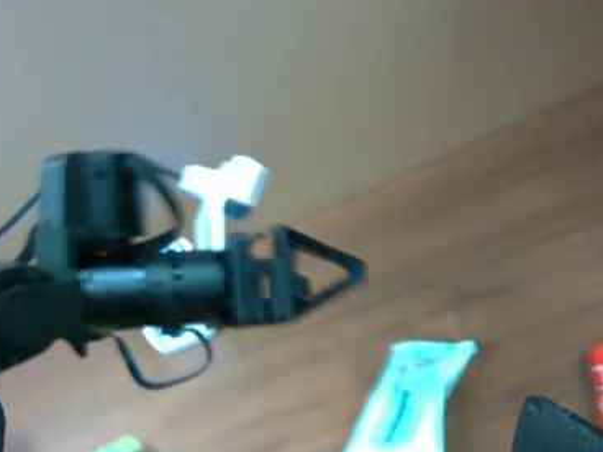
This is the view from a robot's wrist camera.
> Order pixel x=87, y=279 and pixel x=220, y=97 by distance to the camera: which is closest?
pixel x=87, y=279
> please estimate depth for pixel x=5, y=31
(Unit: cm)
about 60.9 cm
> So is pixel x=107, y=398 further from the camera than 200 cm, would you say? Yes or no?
no
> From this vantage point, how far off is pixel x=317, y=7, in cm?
about 63.7 cm
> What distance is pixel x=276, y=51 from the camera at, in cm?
about 66.0 cm
